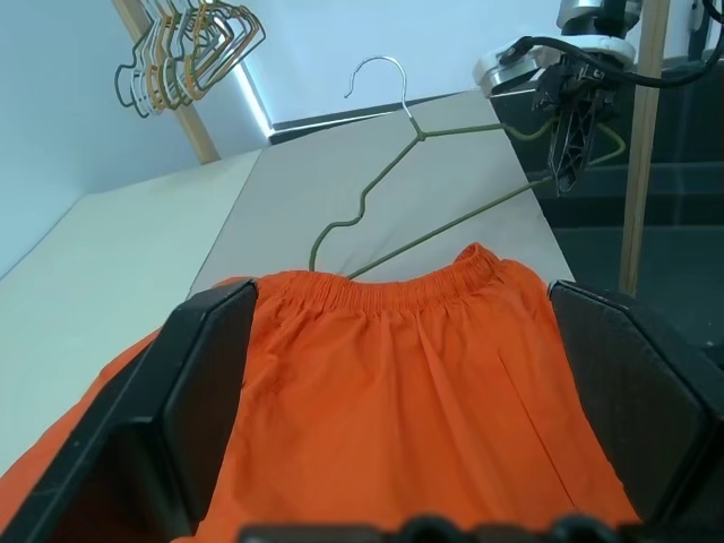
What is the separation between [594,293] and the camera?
88 millimetres

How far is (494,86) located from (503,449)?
26.8 cm

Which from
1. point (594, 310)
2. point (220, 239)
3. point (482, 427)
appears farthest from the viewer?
point (220, 239)

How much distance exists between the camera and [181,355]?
0.07 m

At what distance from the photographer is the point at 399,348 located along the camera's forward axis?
32.8 cm

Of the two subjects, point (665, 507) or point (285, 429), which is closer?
point (665, 507)

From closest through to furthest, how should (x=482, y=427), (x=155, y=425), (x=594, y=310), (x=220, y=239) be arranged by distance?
(x=155, y=425)
(x=594, y=310)
(x=482, y=427)
(x=220, y=239)

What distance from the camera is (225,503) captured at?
0.879 feet

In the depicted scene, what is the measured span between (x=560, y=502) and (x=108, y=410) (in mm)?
229

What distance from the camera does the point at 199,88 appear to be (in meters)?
0.69

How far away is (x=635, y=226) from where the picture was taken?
811 millimetres

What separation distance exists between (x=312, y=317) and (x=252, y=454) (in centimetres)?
11.8

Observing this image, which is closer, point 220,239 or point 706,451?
point 706,451

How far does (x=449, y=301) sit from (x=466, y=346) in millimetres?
49

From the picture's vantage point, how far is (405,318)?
354 millimetres

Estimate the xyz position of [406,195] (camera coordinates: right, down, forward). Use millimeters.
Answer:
(53, -86, 518)

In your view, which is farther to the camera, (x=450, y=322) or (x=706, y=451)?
(x=450, y=322)

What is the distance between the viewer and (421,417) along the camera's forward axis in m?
0.28

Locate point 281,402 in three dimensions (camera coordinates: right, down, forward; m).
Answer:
(-0.057, 0.096, 0.325)

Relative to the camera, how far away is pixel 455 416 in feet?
0.89

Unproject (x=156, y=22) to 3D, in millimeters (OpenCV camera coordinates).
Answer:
(-334, -408, 733)

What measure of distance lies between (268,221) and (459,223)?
0.852 feet

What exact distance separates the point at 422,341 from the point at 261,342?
13.3 centimetres
